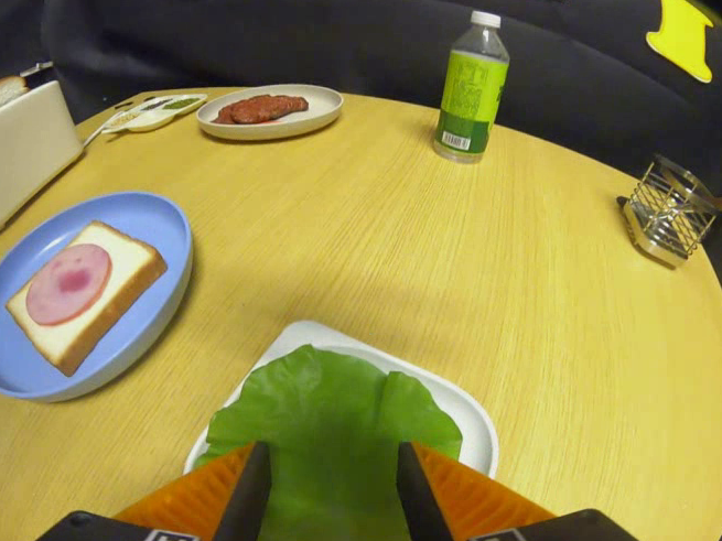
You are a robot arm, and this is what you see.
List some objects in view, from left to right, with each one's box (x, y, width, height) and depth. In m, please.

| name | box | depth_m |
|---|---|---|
| bread slice | [6, 221, 160, 156] | 0.212 |
| pink ham slice | [25, 244, 86, 81] | 0.200 |
| white plate | [99, 94, 108, 39] | 0.436 |
| white plate | [184, 321, 315, 156] | 0.172 |
| white plate | [196, 84, 147, 57] | 0.447 |
| brown meat | [215, 95, 94, 30] | 0.411 |
| green plastic bottle | [432, 11, 77, 152] | 0.246 |

